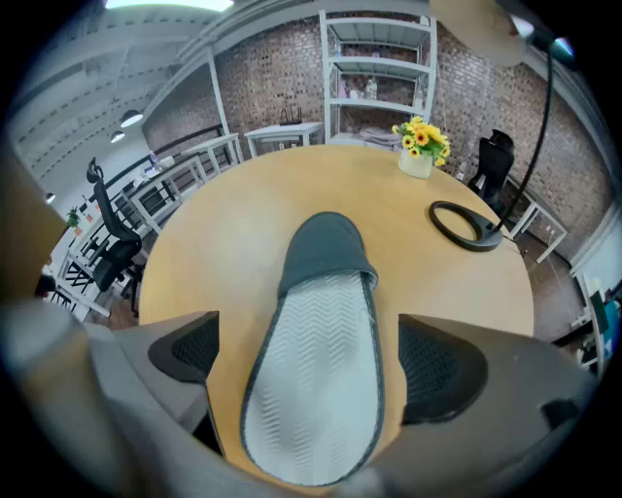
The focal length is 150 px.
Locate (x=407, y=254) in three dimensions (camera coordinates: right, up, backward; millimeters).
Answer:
(161, -13, -217)

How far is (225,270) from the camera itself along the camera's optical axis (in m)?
0.220

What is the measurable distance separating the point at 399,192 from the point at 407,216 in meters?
0.108

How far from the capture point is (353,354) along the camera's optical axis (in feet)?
0.361

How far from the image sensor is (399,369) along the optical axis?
118 millimetres

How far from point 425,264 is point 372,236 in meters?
0.099

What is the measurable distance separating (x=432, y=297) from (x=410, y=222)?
0.530 feet

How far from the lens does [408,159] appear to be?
1.289ft

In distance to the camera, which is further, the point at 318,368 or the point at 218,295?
the point at 218,295

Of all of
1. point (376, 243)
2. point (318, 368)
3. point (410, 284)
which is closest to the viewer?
point (318, 368)

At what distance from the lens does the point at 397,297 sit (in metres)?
0.174

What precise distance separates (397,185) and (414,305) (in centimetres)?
35.1

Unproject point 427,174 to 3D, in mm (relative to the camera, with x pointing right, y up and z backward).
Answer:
(402, 247, -396)

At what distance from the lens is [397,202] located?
0.312m

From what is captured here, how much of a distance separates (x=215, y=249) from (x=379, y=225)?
0.319m

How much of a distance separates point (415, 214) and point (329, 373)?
1.097 ft

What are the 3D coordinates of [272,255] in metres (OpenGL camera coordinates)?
(-0.062, -0.015, -0.236)

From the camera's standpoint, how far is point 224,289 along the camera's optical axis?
0.651 ft

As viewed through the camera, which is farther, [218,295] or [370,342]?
[218,295]

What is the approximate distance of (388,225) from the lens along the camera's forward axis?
0.867ft

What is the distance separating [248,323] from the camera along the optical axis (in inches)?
6.50

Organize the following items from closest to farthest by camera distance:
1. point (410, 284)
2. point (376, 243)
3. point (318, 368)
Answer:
point (318, 368), point (410, 284), point (376, 243)
